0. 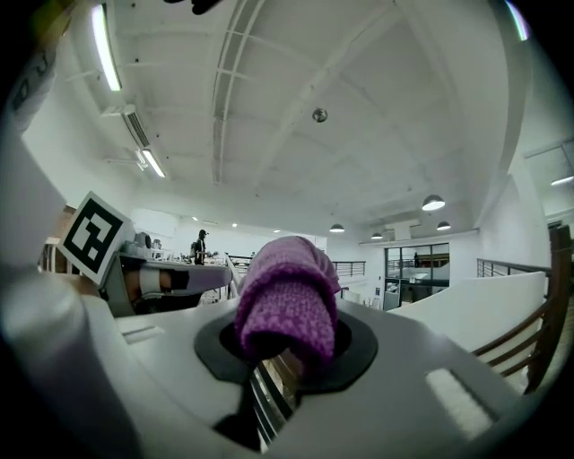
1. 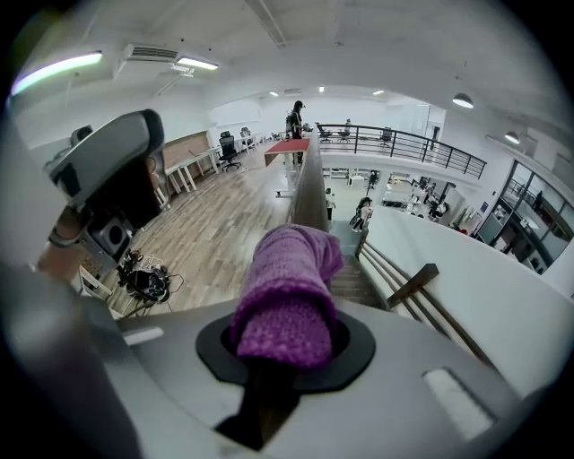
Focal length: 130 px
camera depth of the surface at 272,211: 199 centimeters
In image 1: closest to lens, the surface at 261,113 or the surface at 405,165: the surface at 405,165
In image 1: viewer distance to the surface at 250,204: 217 centimeters
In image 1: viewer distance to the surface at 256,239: 157 centimeters
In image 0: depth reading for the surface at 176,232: 621 centimeters
